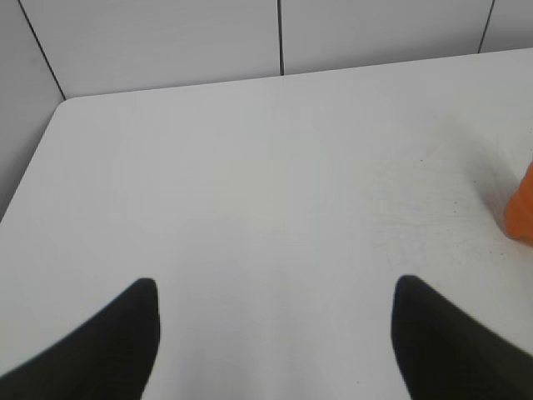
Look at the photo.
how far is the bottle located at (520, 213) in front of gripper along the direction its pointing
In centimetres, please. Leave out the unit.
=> 30.8
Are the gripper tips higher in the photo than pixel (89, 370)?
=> yes
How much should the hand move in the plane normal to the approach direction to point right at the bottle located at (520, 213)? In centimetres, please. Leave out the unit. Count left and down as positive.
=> -26.9, 11.2
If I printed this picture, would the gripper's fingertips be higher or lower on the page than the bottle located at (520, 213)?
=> lower
